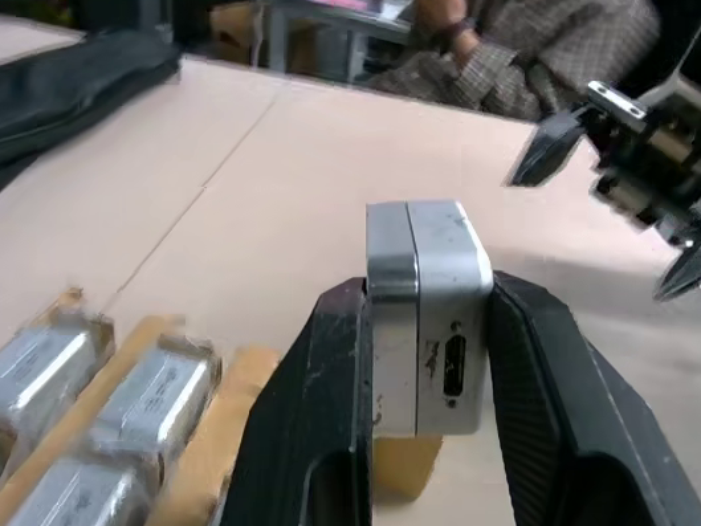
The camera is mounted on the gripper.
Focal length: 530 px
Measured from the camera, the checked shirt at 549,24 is 849 millimeters away.
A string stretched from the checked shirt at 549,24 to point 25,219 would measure 833 millimeters.
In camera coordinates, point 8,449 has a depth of 159 millimeters.
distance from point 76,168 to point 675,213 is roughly 384 millimeters
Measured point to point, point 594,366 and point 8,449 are 167 millimeters apart.
